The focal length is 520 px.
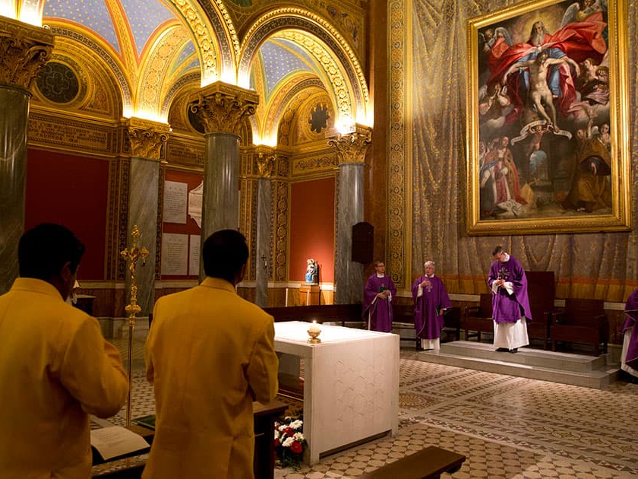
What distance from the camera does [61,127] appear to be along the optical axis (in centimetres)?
1245

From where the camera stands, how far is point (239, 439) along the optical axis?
6.83 ft

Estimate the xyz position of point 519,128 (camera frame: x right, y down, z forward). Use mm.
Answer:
(4015, -2235, 10584)

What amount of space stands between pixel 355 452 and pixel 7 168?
17.4 ft

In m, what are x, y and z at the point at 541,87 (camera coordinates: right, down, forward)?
(4.35, -2.97, 10.30)

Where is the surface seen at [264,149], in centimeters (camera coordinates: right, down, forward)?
(-169, -280, 1616)

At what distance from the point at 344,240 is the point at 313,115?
5.42m

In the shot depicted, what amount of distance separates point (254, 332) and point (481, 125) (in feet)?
33.5

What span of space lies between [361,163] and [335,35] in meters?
3.02

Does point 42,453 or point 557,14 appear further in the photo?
point 557,14

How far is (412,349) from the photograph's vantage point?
11.0 meters

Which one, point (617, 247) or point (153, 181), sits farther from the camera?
point (153, 181)

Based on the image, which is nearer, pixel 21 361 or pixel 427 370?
pixel 21 361

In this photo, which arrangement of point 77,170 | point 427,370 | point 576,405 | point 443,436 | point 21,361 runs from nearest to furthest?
point 21,361, point 443,436, point 576,405, point 427,370, point 77,170

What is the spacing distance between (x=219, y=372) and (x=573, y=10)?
419 inches

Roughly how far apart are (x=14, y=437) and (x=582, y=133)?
34.0 ft

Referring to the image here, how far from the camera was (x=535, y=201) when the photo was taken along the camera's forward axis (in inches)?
406

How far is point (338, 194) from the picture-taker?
49.6 ft

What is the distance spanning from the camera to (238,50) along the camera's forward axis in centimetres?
975

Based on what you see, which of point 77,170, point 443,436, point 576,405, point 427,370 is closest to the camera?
point 443,436

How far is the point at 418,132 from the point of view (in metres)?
12.2

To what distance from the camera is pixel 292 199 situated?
1673cm

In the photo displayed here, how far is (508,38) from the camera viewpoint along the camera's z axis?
10.9 meters
